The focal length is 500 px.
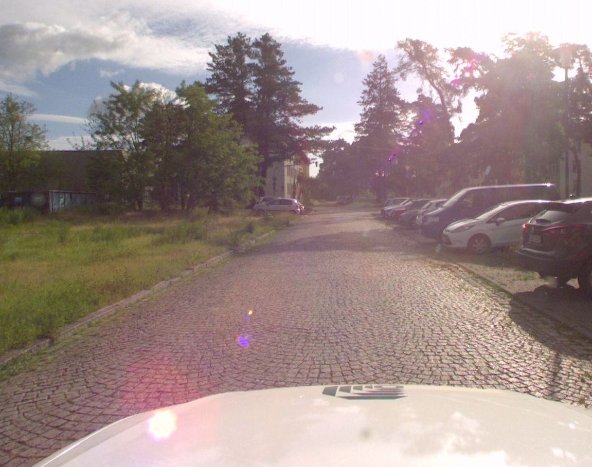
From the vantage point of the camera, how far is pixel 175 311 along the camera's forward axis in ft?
23.6

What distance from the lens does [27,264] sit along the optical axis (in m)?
11.7

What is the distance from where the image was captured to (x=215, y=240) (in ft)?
53.5

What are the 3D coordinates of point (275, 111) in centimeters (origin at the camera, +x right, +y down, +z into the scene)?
(-191, -1320, 5437)

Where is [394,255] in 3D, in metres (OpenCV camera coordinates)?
(2.77, 0.58, 13.47)

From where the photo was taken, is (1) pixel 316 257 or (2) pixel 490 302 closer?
(2) pixel 490 302

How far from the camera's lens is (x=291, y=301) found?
746 centimetres

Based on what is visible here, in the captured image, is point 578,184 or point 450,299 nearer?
point 450,299

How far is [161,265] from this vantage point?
35.9 feet

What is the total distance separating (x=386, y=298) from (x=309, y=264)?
4250 millimetres

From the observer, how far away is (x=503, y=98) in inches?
1559

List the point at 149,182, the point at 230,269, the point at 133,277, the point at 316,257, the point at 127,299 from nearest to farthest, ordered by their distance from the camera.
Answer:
the point at 127,299 → the point at 133,277 → the point at 230,269 → the point at 316,257 → the point at 149,182

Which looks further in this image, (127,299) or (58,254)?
(58,254)

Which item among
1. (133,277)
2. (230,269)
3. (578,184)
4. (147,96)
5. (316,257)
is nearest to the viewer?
(133,277)

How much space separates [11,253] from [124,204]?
85.5ft

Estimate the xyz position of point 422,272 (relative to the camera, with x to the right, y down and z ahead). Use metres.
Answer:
(2.65, 0.79, 10.11)

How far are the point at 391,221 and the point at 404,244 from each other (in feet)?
49.8

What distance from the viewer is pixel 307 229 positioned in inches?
960

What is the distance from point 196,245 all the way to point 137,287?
656 centimetres

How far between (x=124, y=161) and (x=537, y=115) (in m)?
33.2

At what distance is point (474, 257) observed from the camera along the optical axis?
42.0 feet

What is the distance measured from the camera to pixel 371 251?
45.9 ft

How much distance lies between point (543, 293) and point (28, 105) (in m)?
71.7
